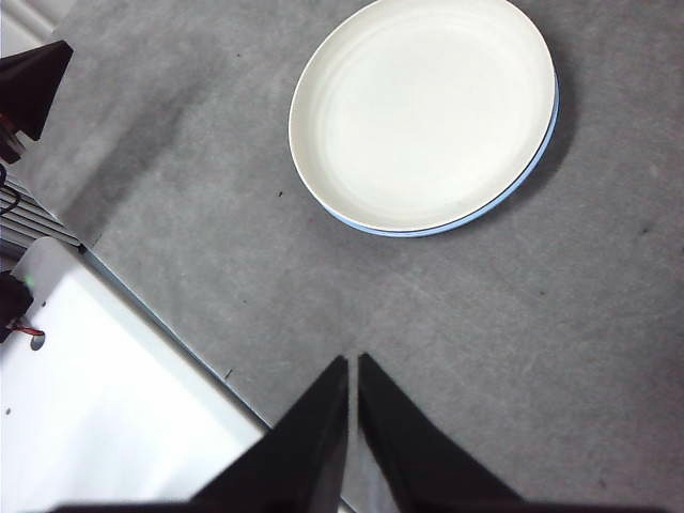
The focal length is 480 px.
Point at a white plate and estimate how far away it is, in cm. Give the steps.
Location: (422, 112)
Edges: (289, 118), (556, 118)
Size in the image = 556 - 289 = 267 px
Actual size ≈ 20.6 cm
Depth = focal length × actual size / size in the image = 480 × 20.6 / 267 = 37.0 cm
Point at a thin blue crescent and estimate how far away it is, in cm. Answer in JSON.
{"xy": [544, 146], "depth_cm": 32.1}
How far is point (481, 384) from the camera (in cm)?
31.3
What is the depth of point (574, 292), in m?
0.31
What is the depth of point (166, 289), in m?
0.44
